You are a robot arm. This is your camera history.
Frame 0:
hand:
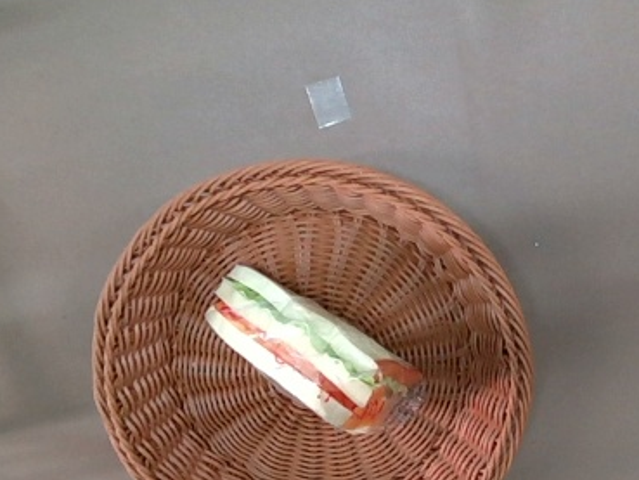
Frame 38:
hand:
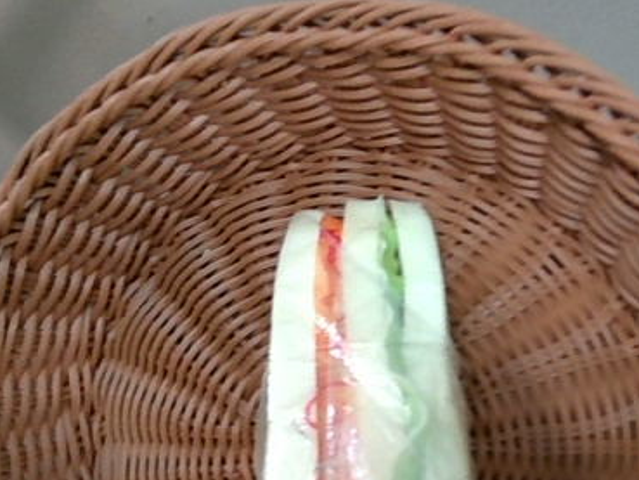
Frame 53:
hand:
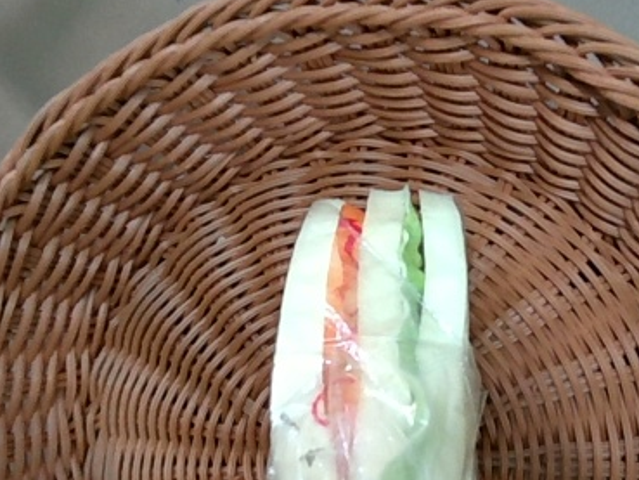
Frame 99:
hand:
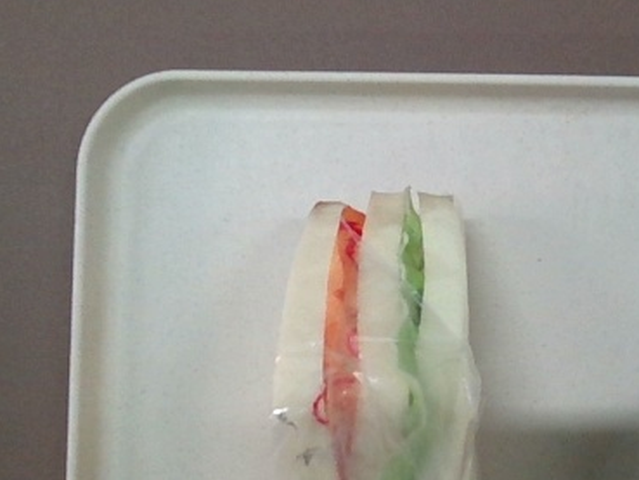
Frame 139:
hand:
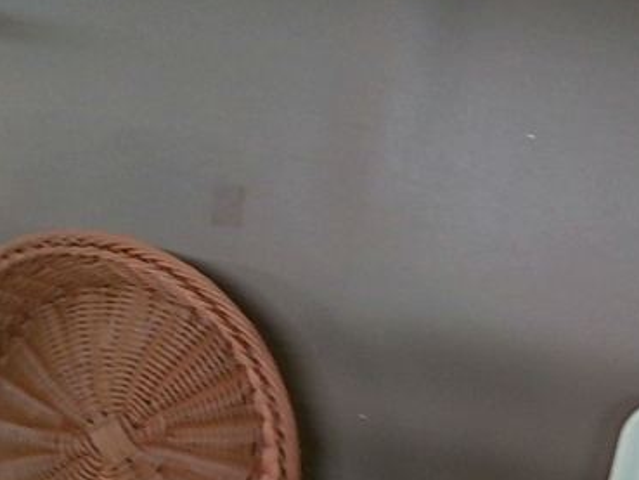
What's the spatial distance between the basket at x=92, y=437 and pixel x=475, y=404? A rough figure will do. I get 28 cm.
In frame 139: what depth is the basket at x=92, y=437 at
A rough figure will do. 51 cm, roughly.
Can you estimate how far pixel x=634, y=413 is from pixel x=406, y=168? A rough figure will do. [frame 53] It comes to 11 cm.
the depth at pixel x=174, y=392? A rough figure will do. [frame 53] It's 25 cm away.
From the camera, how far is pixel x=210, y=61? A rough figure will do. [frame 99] Approximately 25 cm.
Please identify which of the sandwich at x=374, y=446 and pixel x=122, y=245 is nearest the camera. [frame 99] The sandwich at x=374, y=446.
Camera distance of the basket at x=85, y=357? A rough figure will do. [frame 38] Roughly 28 cm from the viewpoint.
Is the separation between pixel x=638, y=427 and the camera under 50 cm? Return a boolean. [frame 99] True
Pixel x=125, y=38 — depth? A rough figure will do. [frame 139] About 52 cm.
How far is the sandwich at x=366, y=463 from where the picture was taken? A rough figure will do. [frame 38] About 15 cm.
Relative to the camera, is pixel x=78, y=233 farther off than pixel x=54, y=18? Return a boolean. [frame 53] False
